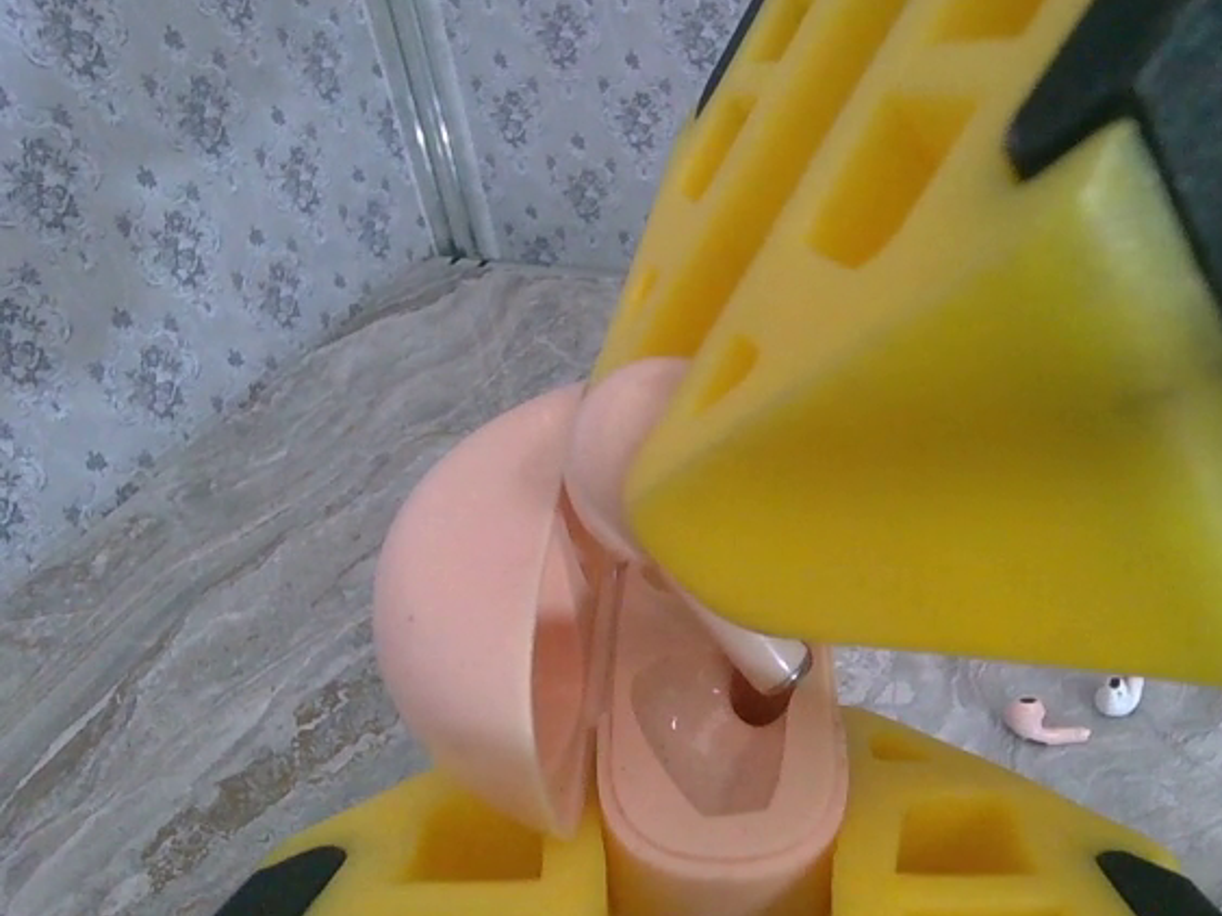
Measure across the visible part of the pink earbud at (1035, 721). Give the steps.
Real size ≈ 2.7 cm
Endpoints: (1010, 706), (1071, 743)
Apparent size = √((1071 - 1010)² + (743 - 706)²) = 71 px
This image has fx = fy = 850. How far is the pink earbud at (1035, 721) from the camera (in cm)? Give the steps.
Depth = focal length · real size / apparent size = 850 · 2.7 / 71 = 32.3 cm
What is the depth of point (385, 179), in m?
0.686
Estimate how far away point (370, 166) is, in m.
0.669
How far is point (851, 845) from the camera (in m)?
0.060
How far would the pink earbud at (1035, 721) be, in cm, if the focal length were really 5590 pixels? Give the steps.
Depth = focal length · real size / apparent size = 5590 · 2.7 / 71 = 212.6 cm
